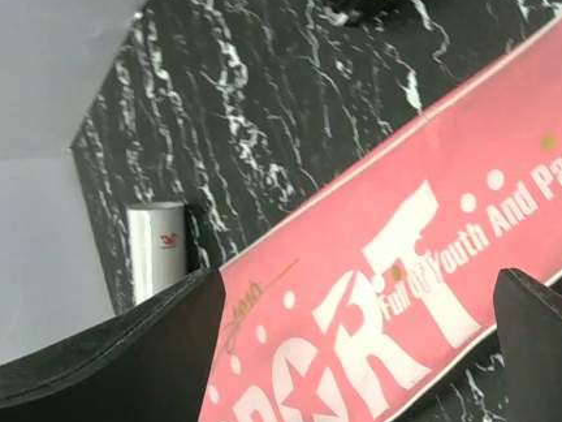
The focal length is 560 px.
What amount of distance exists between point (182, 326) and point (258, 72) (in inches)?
18.44

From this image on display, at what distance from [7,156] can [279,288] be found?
71.1 cm

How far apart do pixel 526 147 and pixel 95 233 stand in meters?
0.835

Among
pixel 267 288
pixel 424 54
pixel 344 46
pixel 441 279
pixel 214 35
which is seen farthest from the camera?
pixel 214 35

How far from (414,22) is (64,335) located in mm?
806

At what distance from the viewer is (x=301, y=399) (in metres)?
0.496

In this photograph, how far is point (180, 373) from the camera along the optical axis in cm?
12.0

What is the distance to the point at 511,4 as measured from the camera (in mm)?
332

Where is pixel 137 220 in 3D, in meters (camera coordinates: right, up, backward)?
(-0.162, -0.011, -0.680)

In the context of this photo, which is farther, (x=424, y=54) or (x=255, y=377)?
(x=255, y=377)

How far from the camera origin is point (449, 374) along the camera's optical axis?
402mm

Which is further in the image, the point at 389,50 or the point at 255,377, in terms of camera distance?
the point at 255,377

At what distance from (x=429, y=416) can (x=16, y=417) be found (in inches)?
16.18

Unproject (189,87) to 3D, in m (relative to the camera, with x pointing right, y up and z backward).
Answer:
(-0.104, 0.144, -0.679)

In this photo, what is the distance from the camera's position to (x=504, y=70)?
0.315 meters

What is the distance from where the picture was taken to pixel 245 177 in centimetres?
60.3

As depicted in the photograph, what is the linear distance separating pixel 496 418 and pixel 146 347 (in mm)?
346

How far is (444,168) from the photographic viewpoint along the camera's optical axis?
34.8 centimetres

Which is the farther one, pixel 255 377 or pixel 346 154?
pixel 255 377

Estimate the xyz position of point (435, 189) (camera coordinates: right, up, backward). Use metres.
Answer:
(0.100, 0.014, -0.355)

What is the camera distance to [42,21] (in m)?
0.752

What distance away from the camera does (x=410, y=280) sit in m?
0.376

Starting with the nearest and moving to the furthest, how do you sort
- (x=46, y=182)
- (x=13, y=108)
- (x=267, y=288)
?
(x=267, y=288) → (x=13, y=108) → (x=46, y=182)
